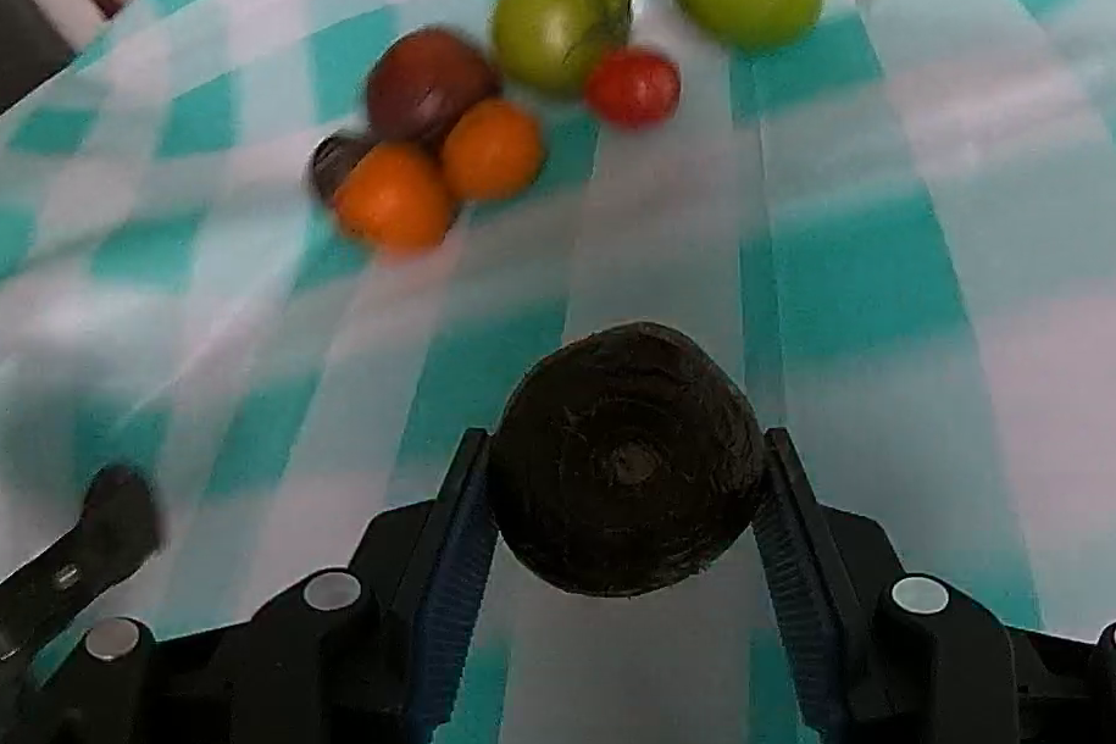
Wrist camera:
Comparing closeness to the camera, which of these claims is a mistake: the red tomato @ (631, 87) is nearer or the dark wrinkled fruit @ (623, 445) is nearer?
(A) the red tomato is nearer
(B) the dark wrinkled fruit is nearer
A
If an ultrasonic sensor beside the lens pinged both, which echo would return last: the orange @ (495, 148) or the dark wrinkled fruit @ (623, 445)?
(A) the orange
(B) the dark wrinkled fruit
A
